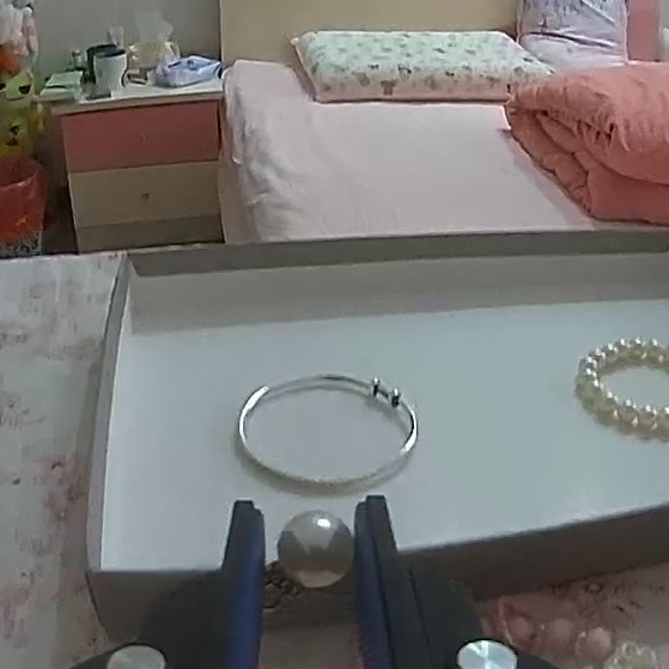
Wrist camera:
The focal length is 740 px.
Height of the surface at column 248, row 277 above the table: 0.020 metres
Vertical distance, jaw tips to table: 0.095 metres
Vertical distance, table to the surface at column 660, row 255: 0.021 metres
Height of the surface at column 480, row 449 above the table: 0.000 metres
